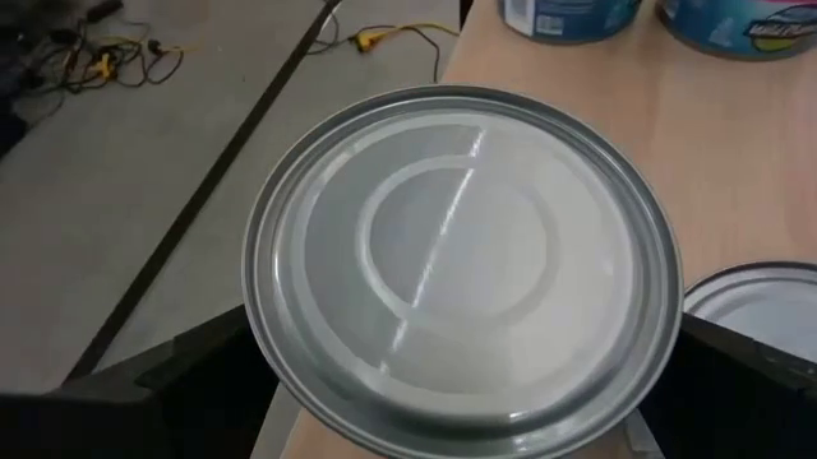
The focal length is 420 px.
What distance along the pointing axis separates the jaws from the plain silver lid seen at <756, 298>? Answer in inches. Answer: roughly 0.9 inches
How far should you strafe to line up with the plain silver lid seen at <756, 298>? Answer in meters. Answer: right 0.102 meters
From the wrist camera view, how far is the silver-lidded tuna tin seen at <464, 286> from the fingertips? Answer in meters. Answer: roughly 0.032 meters
